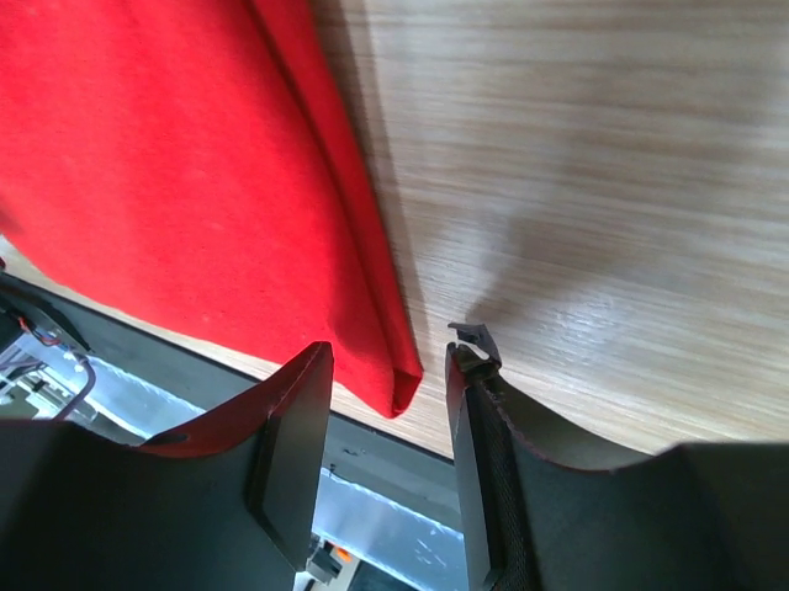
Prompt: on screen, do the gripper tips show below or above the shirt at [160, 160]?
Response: below

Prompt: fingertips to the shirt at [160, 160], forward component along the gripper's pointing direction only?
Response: 0.026 m

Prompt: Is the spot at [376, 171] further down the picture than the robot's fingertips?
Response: no

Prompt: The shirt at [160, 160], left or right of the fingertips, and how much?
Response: 0.060 m to the left

